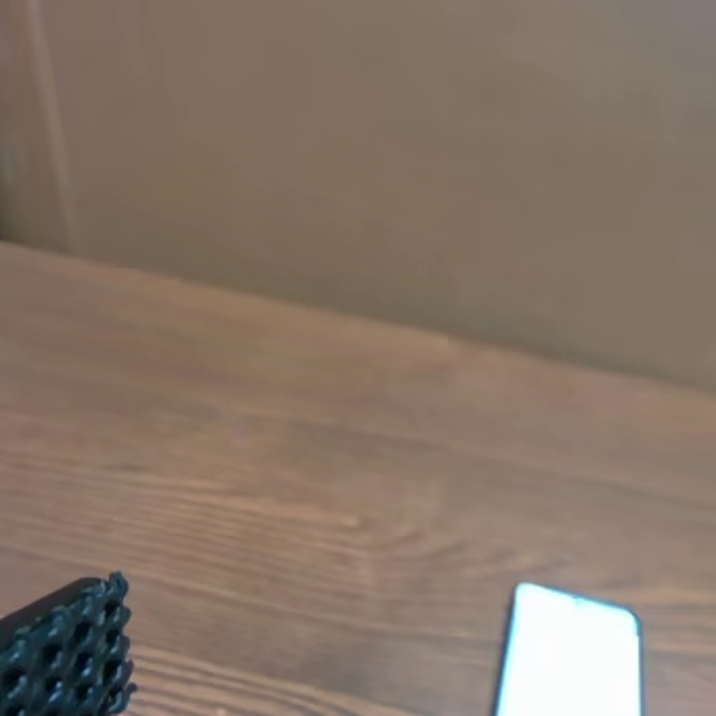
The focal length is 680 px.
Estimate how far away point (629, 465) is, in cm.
52.8
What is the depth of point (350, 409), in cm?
53.2
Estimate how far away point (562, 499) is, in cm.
48.6
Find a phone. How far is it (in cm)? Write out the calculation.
Pixel: (570, 670)
Opposite edges: (501, 667), (641, 667)
Span in the image = 641 − 501 = 140 px
Actual span ≈ 7.8 cm
Depth = focal length × actual span ÷ span in the image = 680 × 7.8 ÷ 140 = 37.9 cm
